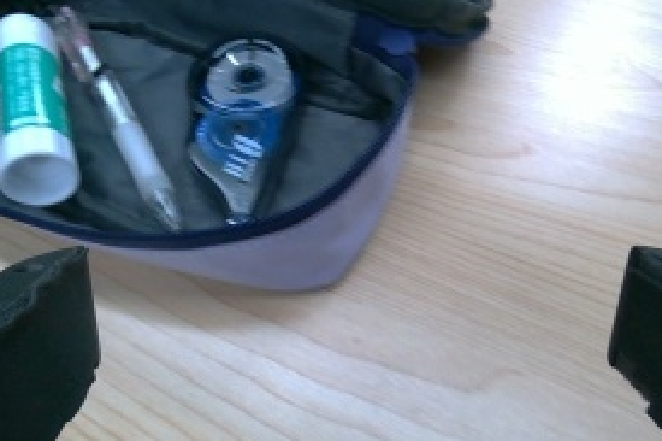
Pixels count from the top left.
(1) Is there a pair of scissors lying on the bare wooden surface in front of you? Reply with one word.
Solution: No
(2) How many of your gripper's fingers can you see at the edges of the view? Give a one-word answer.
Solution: Two
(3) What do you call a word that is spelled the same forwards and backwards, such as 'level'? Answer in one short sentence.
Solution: It is called a palindrome.
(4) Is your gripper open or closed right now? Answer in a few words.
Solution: It is open.
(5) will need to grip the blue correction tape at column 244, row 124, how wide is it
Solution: 34 mm
